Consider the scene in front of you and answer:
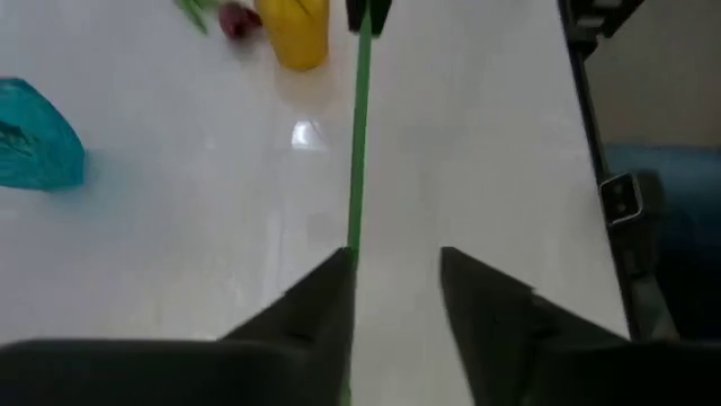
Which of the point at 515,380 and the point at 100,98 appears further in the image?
the point at 100,98

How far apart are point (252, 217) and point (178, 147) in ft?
0.37

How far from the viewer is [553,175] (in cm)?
37.5

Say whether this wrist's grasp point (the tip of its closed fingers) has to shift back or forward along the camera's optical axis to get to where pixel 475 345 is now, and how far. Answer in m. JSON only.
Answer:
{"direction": "back", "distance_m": 0.029}

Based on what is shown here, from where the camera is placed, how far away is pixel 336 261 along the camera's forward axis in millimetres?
94

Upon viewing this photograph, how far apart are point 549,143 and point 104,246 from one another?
1.491 ft

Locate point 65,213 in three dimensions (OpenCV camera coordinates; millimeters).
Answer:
(-286, 7, 347)

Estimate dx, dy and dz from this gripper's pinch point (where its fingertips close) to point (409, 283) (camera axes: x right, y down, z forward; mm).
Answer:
(32, 51, 225)

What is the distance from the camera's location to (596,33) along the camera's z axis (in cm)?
44.0

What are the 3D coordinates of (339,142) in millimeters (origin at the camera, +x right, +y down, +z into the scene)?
(-25, -67, 381)

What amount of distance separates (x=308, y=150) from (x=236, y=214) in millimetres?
96

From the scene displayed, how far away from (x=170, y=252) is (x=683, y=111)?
1.84m

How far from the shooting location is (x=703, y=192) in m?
0.47

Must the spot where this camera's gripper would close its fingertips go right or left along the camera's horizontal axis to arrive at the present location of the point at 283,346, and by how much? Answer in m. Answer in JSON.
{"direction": "left", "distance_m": 0.022}

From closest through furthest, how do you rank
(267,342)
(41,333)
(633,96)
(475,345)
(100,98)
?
1. (267,342)
2. (475,345)
3. (41,333)
4. (100,98)
5. (633,96)

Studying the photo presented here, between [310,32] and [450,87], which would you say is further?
[450,87]

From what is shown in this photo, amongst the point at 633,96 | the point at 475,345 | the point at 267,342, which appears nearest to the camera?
the point at 267,342

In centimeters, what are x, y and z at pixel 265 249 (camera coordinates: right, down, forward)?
(-9.2, 4.0, 34.2)

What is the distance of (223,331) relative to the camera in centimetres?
31.6

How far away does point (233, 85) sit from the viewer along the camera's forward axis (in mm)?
402

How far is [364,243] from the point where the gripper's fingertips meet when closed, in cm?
23.7

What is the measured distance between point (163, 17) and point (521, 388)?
521mm

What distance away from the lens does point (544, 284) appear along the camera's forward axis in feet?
1.11

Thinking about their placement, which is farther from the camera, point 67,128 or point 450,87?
point 450,87

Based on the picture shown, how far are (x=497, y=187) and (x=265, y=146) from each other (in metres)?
0.24

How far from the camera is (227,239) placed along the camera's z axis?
0.34 m

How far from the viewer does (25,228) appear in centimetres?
34.1
